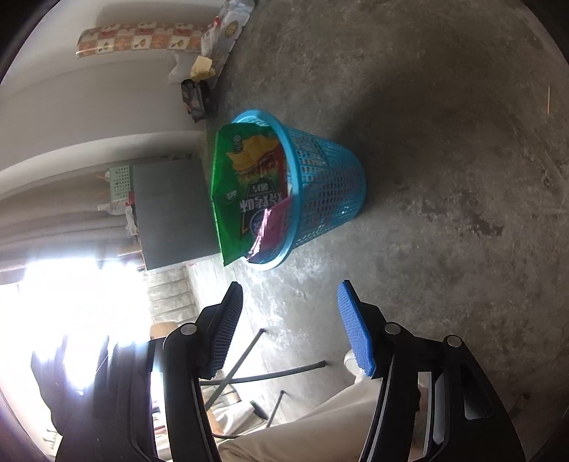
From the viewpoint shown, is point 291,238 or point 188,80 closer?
point 291,238

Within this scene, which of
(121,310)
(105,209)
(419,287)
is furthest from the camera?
(121,310)

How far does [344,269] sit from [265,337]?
1.837 feet

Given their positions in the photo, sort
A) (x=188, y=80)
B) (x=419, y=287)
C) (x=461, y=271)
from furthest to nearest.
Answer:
(x=188, y=80)
(x=419, y=287)
(x=461, y=271)

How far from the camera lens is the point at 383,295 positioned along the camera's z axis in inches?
15.33

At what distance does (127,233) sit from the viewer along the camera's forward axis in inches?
38.23

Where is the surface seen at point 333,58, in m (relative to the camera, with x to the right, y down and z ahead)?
(0.093, -0.389, 0.362)

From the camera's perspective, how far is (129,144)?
83.4 centimetres

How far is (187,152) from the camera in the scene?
3.621 ft

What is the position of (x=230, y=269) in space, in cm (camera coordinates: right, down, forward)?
(-27.5, 16.2, 96.8)

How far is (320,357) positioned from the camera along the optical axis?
568mm

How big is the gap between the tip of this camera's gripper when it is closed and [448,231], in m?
0.29

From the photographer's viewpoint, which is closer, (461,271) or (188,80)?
(461,271)

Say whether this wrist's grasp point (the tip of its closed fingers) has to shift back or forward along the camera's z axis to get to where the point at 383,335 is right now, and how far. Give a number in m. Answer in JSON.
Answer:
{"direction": "back", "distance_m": 0.059}

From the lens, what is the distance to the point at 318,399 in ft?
2.03

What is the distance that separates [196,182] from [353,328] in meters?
1.16

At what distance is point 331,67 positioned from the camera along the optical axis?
0.37 meters

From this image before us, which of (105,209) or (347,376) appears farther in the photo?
(105,209)

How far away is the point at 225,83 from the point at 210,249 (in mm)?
791

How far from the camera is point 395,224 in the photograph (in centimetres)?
35.1

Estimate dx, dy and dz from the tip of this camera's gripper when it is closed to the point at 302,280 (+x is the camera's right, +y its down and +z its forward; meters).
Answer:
(0.029, 0.085, 0.446)

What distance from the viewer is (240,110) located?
686 millimetres

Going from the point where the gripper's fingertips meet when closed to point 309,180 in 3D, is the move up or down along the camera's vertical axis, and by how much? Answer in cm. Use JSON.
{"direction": "up", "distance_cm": 10.0}

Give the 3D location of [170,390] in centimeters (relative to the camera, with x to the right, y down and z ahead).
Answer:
(-3.6, 4.6, 4.5)

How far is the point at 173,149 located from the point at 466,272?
1.33 m

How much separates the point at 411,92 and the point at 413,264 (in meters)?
0.30

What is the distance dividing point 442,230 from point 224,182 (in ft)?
1.17
